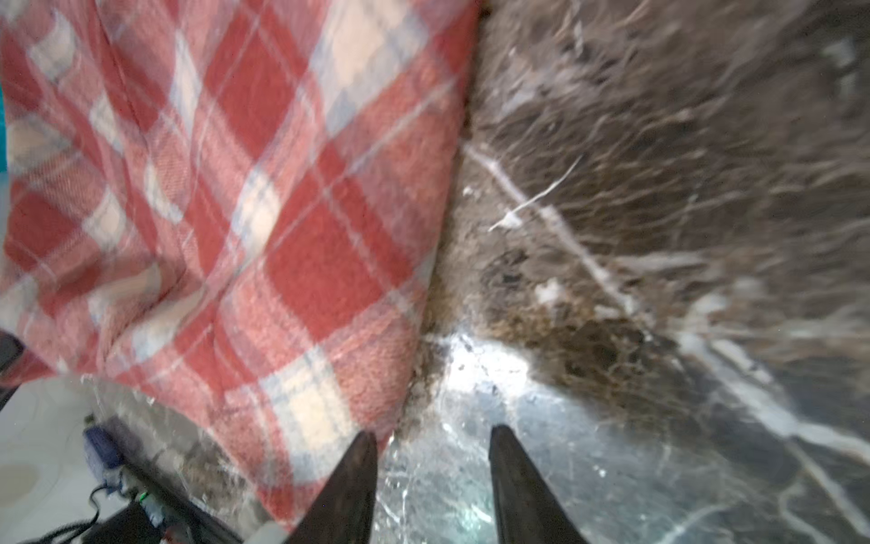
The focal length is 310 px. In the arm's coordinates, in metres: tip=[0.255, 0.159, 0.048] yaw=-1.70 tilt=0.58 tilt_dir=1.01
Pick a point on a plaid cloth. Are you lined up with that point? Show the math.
Plaid cloth: pixel (234, 140)
Where the gripper would land: (478, 381)
Error right in the picture ≈ -0.126 m
Error up in the picture ≈ 0.095 m
Picture right, in the arm's axes = (cos(yaw), sin(yaw)) = (cos(-1.70), sin(-1.70)) = (-0.129, -0.992)
Picture up, in the arm's axes = (-sin(yaw), cos(yaw)) = (0.992, -0.129)
Move = error right × picture right + error up × picture up = -0.126 × (-0.129, -0.992) + 0.095 × (0.992, -0.129) = (0.110, 0.113) m
New position = tip + move = (0.255, 0.159) + (0.110, 0.113) = (0.365, 0.272) m
Distance to move = √(0.110² + 0.113²) = 0.158 m
Lined up (within 0.02 m)? 0.158 ≥ 0.02, so no
